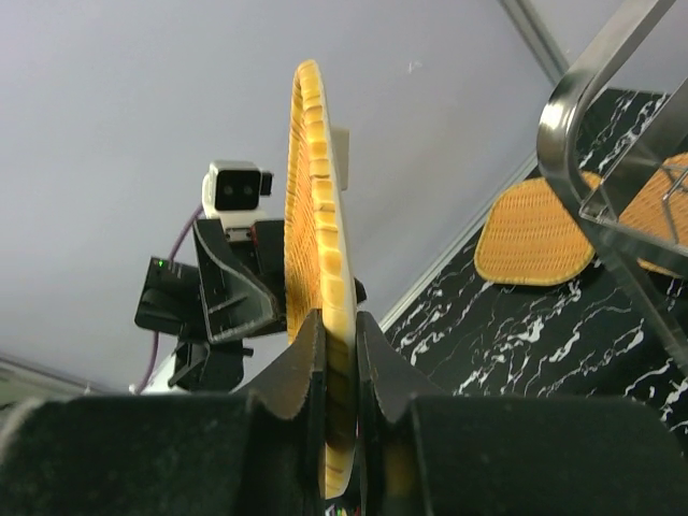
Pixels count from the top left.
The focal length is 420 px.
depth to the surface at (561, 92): 0.210 m
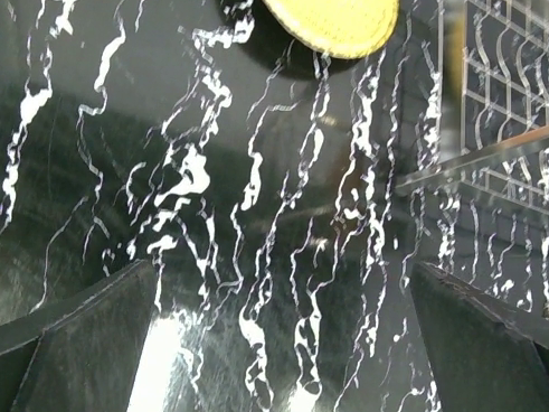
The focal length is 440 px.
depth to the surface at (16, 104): 0.315 m
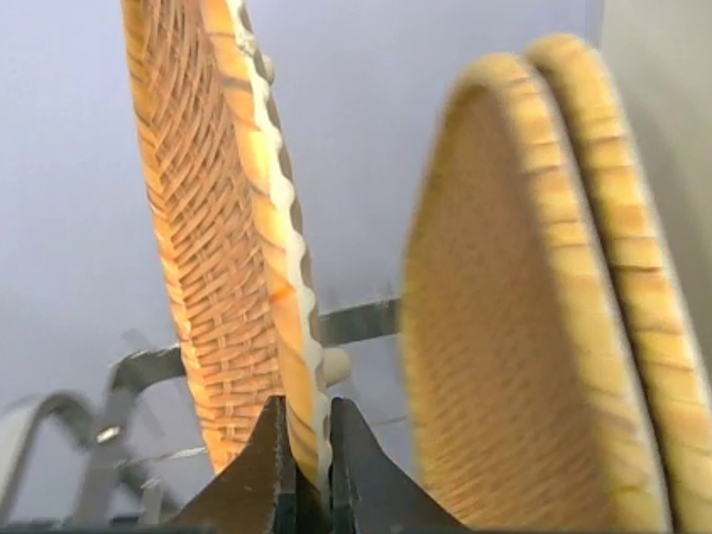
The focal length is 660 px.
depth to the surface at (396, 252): 0.452 m
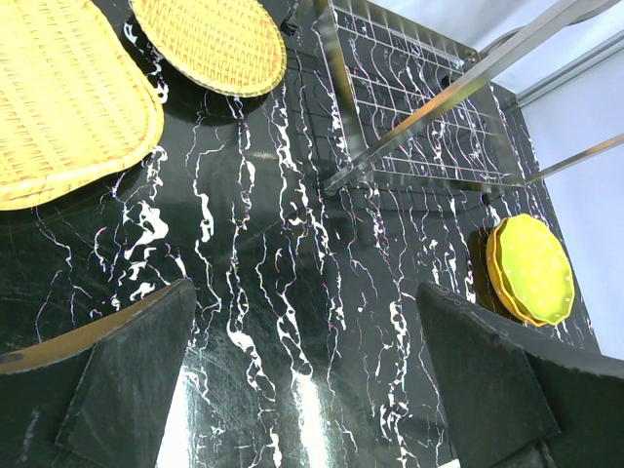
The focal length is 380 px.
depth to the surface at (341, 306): 0.451 m
